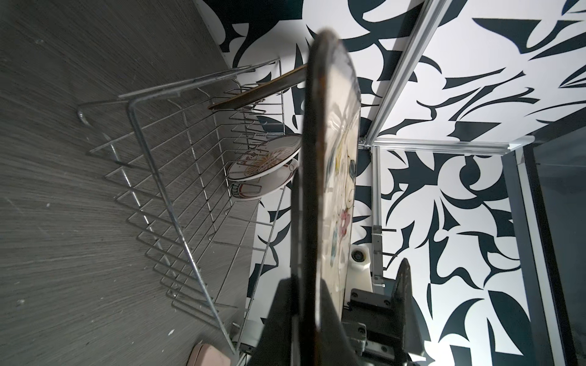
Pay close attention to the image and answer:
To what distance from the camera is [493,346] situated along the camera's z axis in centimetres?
64.8

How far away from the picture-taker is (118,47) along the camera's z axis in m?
0.225

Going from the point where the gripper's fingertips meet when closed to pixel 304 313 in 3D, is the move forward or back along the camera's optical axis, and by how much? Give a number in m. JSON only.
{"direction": "back", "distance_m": 0.029}

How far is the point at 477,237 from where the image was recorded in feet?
2.401

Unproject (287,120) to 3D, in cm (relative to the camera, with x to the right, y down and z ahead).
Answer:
(-4.8, -19.1, 76.0)

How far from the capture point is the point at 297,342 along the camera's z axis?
0.067 m

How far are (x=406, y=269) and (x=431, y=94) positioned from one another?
1.744 ft

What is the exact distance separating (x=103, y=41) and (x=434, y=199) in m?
0.935

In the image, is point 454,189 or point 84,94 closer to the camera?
point 84,94

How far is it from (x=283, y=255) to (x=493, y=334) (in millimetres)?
716

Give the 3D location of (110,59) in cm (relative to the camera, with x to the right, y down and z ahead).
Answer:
(-20.2, -11.5, 21.7)

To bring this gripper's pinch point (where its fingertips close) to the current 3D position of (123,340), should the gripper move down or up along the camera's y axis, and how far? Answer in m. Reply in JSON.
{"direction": "down", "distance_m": 0.138}

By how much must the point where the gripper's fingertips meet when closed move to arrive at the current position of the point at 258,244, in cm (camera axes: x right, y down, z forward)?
(-15.9, 20.1, 69.8)

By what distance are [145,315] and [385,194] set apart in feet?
2.488

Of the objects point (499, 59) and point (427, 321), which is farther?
point (427, 321)

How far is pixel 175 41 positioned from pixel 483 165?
3.399 ft

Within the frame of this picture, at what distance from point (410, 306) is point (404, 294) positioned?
0.010 m

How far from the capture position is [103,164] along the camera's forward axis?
216 millimetres

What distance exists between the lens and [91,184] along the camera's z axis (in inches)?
8.09

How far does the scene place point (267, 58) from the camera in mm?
500

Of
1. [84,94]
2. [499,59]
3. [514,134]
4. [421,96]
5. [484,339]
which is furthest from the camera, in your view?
[514,134]

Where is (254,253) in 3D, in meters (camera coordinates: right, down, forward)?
(-0.176, 0.279, 0.780)

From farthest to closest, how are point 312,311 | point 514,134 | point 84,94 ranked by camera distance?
point 514,134 > point 84,94 > point 312,311

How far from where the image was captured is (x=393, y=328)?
235mm

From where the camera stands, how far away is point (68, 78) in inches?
7.18

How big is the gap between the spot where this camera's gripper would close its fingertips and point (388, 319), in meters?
0.214
